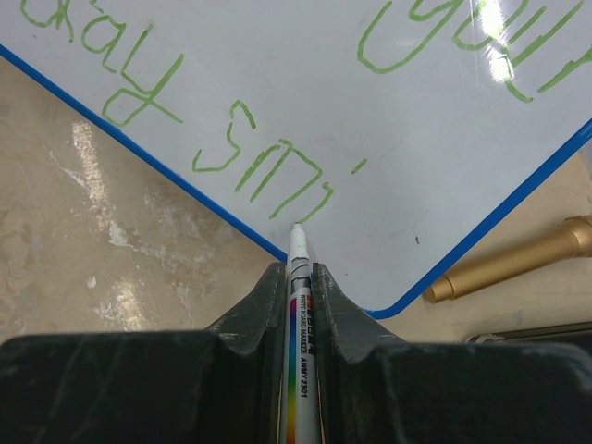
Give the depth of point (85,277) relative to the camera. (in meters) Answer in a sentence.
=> Point (85,277) has a depth from the camera of 0.335 m.
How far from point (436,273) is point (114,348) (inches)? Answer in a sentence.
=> The vector from point (114,348) to point (436,273) has a length of 6.3 in.
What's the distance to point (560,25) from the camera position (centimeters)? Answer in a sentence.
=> Point (560,25) lies at roughly 12.7 cm from the camera.
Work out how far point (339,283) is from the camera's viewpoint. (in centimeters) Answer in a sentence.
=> The distance between the lens and point (339,283) is 18.0 cm.
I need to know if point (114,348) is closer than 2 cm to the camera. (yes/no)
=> No
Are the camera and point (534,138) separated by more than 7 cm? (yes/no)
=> Yes
